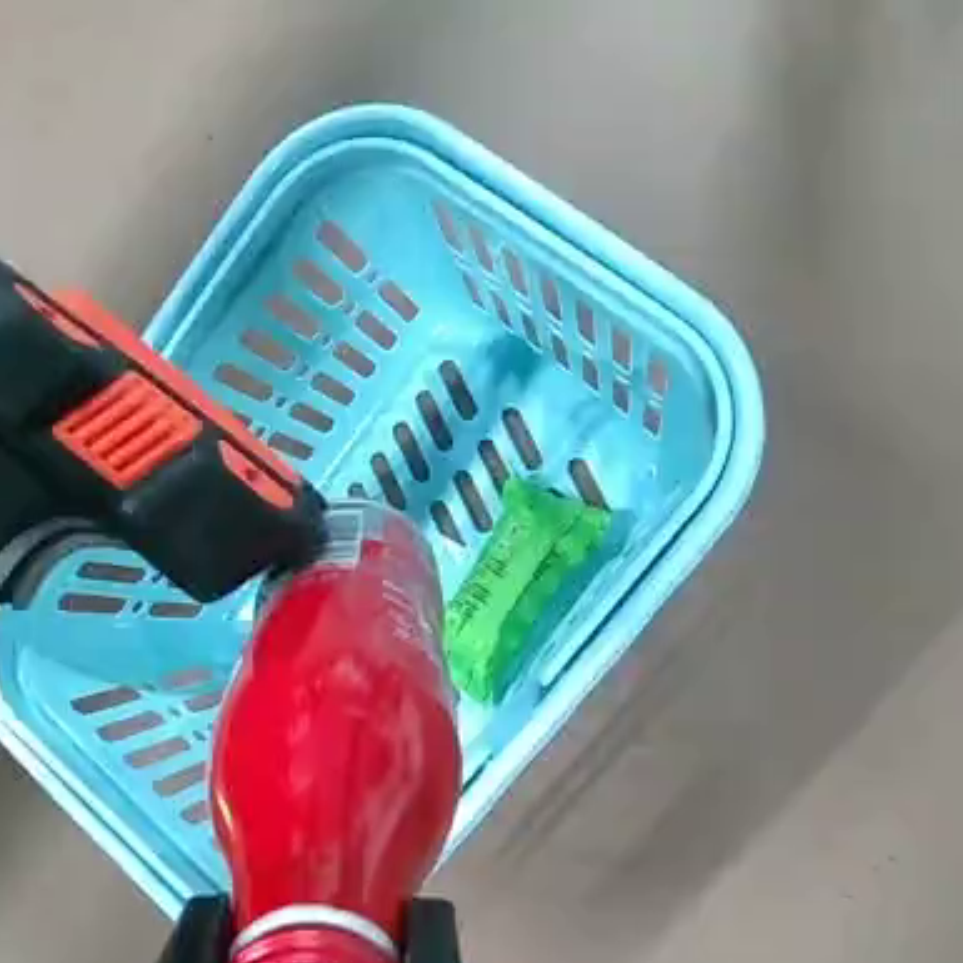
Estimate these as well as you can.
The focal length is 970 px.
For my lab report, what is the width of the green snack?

4.9 cm

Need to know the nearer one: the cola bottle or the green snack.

the cola bottle

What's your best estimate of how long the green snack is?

11.6 cm

